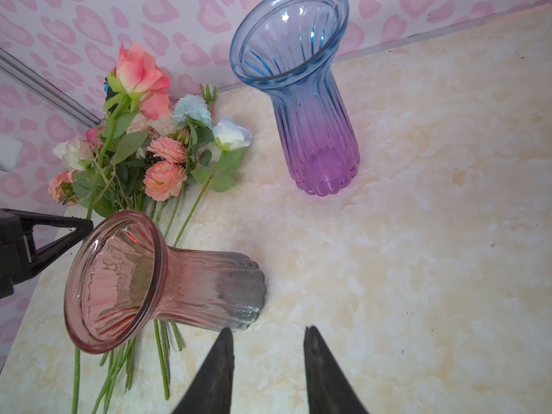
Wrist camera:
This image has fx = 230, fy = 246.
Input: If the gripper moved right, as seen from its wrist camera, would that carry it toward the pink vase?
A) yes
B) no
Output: B) no
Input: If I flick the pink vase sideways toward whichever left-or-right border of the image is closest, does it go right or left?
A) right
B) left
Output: B) left
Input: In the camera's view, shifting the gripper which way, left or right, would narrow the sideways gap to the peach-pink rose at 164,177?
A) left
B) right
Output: A) left
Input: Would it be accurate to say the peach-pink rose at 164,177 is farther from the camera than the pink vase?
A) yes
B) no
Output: A) yes
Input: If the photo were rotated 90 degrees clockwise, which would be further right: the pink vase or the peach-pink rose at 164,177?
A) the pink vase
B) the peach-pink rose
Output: B) the peach-pink rose
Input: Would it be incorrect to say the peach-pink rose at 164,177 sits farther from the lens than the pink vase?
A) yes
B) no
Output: B) no
